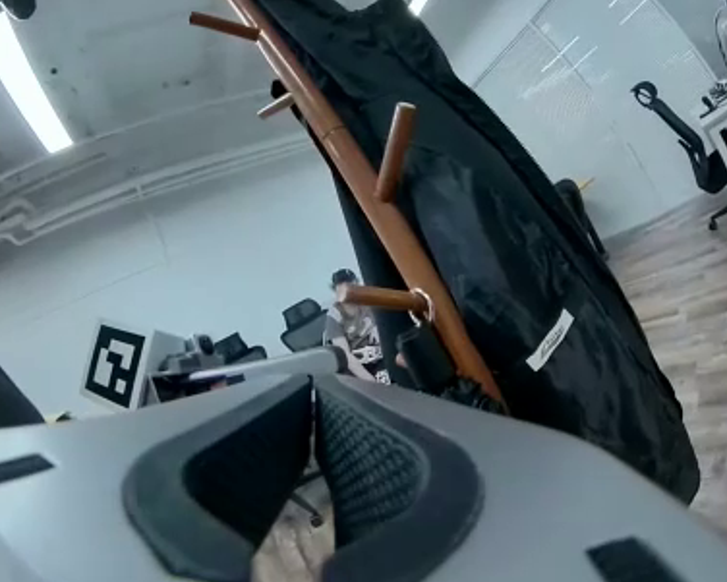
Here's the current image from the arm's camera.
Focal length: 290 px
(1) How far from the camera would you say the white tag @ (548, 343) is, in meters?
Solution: About 0.243 m.
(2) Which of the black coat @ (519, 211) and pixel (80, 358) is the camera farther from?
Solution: The farther one is pixel (80, 358).
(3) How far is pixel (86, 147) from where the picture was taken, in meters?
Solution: Around 1.877 m.
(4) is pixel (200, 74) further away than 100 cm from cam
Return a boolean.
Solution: true
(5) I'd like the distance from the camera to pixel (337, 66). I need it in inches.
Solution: The depth is 11.3 in.
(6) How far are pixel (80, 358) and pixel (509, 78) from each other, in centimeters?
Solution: Around 558.5 cm.
